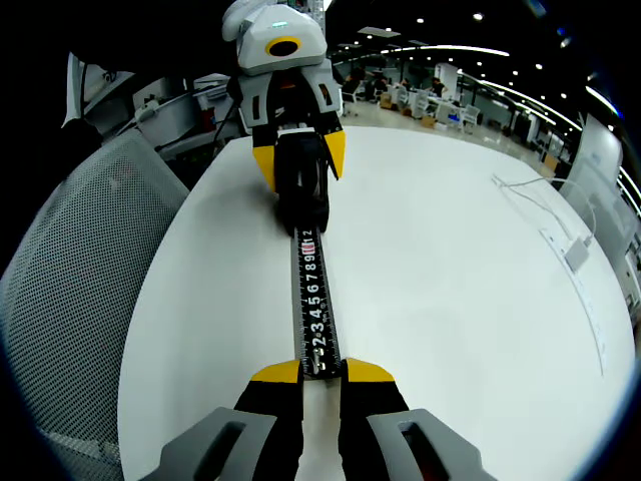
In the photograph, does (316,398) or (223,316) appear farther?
(223,316)

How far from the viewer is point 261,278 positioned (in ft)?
0.563

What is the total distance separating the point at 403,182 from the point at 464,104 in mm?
5118

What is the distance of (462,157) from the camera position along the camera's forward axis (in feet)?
1.157

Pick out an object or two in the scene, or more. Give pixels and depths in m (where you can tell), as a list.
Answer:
- grey mesh chair [74,271]
- blade [311,306]: 0.142 m
- black tape measure case [301,174]: 0.172 m

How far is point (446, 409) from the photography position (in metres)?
0.094

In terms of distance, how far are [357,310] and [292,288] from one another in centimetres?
5.1

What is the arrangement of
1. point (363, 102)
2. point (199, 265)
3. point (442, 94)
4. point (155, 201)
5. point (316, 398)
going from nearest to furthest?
point (316, 398) < point (199, 265) < point (155, 201) < point (442, 94) < point (363, 102)

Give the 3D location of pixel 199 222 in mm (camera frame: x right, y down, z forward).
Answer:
(-152, -41, 230)

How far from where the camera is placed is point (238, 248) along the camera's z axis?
0.643ft

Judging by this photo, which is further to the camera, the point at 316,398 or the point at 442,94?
the point at 442,94

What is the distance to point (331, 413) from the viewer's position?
0.103 metres

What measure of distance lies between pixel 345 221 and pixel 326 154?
70mm

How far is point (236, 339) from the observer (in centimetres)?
13.6

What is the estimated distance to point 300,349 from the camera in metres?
0.120

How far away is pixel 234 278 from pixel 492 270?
245 mm

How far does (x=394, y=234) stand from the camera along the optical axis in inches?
7.69

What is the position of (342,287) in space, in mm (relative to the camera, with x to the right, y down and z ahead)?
(15, 24, 162)
